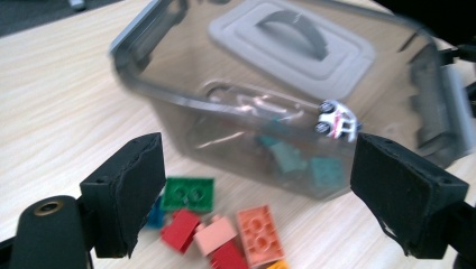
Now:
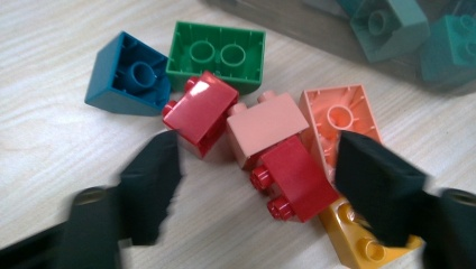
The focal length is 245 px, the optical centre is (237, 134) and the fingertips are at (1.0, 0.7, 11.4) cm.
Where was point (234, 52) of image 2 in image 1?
[197, 192]
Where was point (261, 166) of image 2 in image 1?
[214, 258]
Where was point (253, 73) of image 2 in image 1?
[208, 203]
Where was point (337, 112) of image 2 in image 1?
[255, 221]
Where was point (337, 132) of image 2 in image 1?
[256, 233]
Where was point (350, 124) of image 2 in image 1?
[263, 228]
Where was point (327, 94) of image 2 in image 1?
[250, 211]
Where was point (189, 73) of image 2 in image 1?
[173, 208]
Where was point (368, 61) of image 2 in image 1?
[277, 183]
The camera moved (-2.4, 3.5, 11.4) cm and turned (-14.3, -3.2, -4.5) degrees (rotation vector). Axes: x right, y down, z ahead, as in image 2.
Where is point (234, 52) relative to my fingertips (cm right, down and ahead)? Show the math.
Match in image 1: (197, 192)
Lens distortion: small
With the camera's turn undone = (197, 192) rotated by (14.3, 3.2, 4.5) degrees = (210, 127)
Parallax in y = 127 − 52 = 75 px
Pixels from centre = 127 − 134 = -7 px
Depth = (focal length × move down − pixels from centre × move ahead) ÷ parallax = (245 × 3.5 − (-7) × 11.4) ÷ 75 = (857.5 − (-79.8)) ÷ 75 = 937.3 ÷ 75 = 12.5 cm
Right of the camera = (x − centre x) × depth ÷ focal length = (234 − 237) × 12.5 ÷ 245 = -0.2 cm
Down from the camera = (y − centre y) × depth ÷ focal length = (52 − 134) × 12.5 ÷ 245 = -4.2 cm
Offset = (right, down, depth) − fingertips = (-0.2, -4.2, 12.5) − (1.0, 0.7, 11.4) = (-1.2, -4.9, 1.1) cm
Would closing now pinch that exact spot? no
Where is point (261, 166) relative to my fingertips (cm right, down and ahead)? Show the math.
Match in image 1: (214, 258)
Lens distortion: small
With the camera's turn undone = (214, 258) rotated by (14.3, 3.2, 4.5) degrees = (223, 187)
Parallax in x = 223 − 261 = -38 px
Pixels from centre = 223 − 237 = -14 px
Depth = (focal length × move right − pixels from centre × move ahead) ÷ parallax = (245 × (-2.4) − (-14) × 11.4) ÷ (-38) = (-588 − (-159.6)) ÷ (-38) = -428.4 ÷ (-38) = 11.3 cm
Right of the camera = (x − centre x) × depth ÷ focal length = (261 − 237) × 11.3 ÷ 245 = 1.1 cm
Down from the camera = (y − centre y) × depth ÷ focal length = (166 − 134) × 11.3 ÷ 245 = 1.5 cm
Offset = (right, down, depth) − fingertips = (1.1, 1.5, 11.3) − (1.0, 0.7, 11.4) = (0.1, 0.8, -0.1) cm
Would closing now pinch that exact spot? yes
